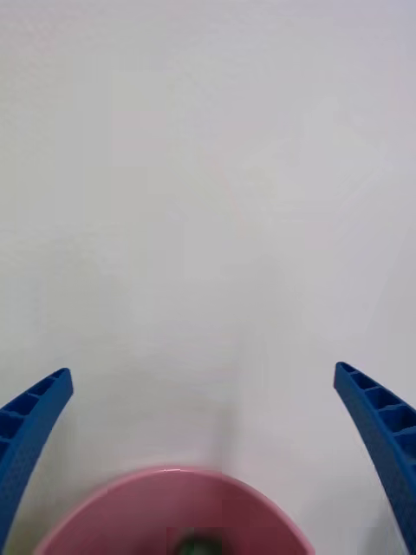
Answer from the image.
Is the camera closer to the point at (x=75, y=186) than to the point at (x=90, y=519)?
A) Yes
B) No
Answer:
A
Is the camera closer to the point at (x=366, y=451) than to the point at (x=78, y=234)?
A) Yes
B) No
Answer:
B
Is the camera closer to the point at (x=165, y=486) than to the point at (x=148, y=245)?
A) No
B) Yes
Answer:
A
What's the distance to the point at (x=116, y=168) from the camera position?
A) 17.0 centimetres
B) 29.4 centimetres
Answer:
A
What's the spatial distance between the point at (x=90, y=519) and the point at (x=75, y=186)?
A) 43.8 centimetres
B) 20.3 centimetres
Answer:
B
